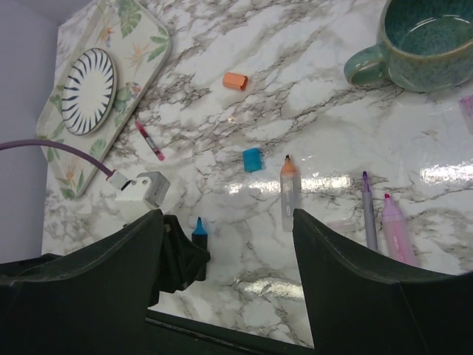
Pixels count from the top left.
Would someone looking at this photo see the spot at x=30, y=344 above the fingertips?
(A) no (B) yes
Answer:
A
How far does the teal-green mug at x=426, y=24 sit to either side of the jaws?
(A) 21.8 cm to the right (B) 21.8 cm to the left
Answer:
A
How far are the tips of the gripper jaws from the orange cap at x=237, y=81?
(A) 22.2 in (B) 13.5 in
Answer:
B
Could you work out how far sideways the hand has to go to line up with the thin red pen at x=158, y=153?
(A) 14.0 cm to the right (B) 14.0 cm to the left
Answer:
B
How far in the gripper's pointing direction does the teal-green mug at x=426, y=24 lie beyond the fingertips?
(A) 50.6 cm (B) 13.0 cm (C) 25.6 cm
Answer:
C
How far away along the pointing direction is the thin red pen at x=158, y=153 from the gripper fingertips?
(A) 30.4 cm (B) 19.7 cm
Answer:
A
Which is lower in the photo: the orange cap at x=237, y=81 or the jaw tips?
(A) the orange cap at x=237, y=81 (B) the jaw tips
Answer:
B
